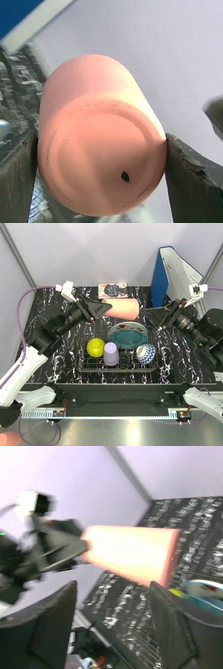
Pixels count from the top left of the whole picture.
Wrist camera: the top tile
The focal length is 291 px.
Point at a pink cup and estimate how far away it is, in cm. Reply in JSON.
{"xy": [98, 135], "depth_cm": 12.7}
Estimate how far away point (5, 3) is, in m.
0.514
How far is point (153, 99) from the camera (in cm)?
82.8
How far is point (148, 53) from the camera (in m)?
0.807
